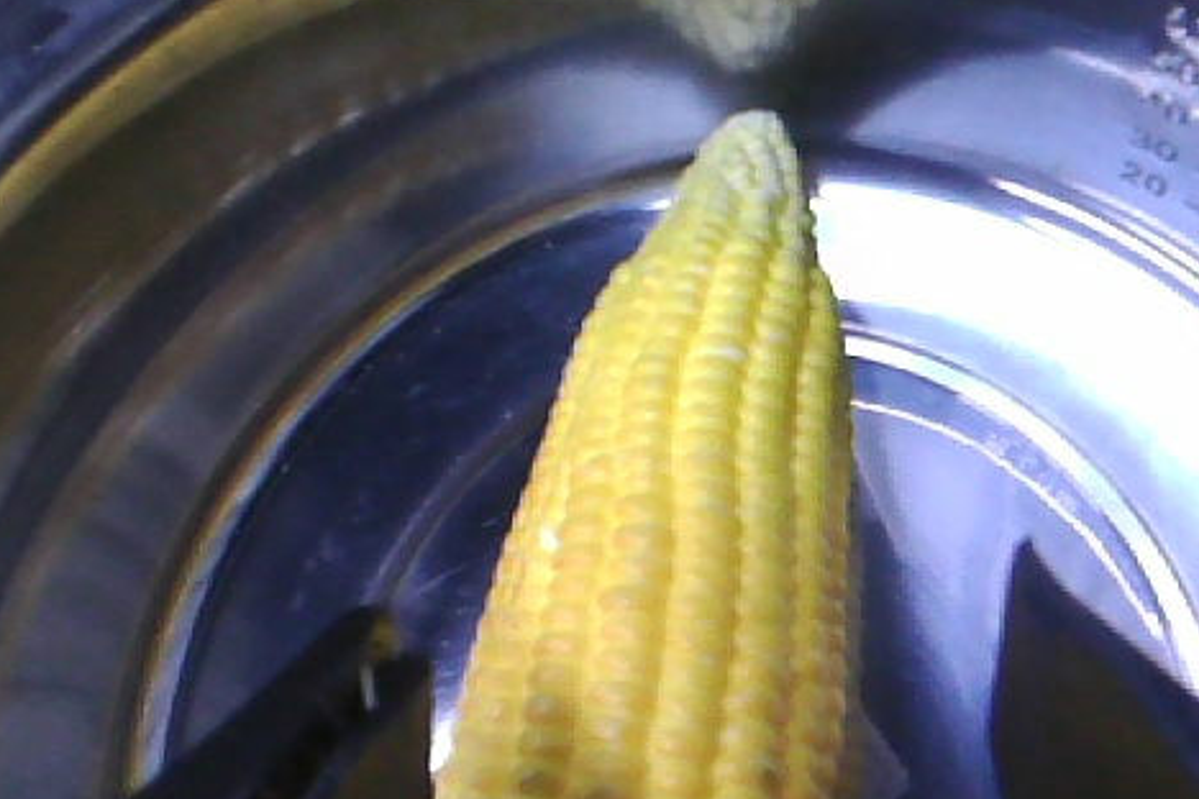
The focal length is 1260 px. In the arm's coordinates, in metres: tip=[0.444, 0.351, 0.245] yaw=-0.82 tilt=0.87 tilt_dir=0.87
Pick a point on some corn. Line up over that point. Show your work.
Corn: at (644, 790)
Going straight down, the gripper lands at: (743, 743)
Gap right in the image ≈ -0.010 m
Gap up in the image ≈ -0.004 m
Image right, in the arm's axes = (cos(yaw), sin(yaw)) = (cos(-0.82), sin(-0.82)) = (0.682, -0.731)
Image up, in the arm's axes = (-sin(yaw), cos(yaw)) = (0.731, 0.682)
Move = gap right · image right + gap up · image up = -0.010 · (0.682, -0.731) + (-0.004) · (0.731, 0.682) = (-0.010, 0.005) m
Target = tip + move = (0.444, 0.351) + (-0.010, 0.005) = (0.434, 0.356) m
Length of the move = √((-0.010)² + 0.005²) = 0.011 m
Already lined up (within 0.02 m)? 0.011 < 0.02, so yes
